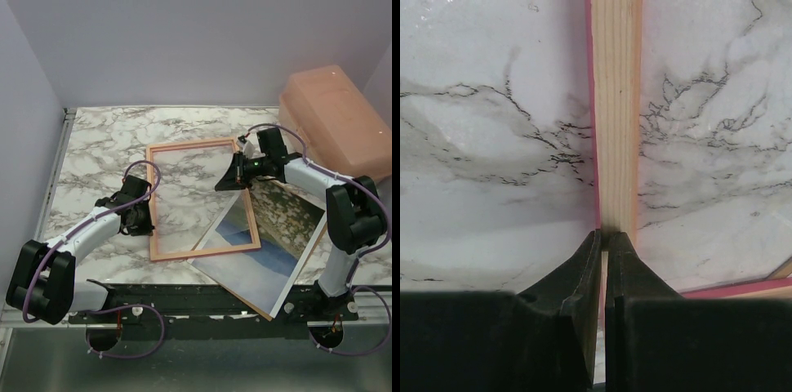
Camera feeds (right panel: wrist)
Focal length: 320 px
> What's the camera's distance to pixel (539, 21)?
~12.1 cm
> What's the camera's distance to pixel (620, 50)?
~12.0 cm
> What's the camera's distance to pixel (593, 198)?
~16.1 cm
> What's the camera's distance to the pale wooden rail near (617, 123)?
~12.7 cm
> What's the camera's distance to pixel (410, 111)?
~13.1 cm
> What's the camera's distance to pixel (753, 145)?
~15.9 cm
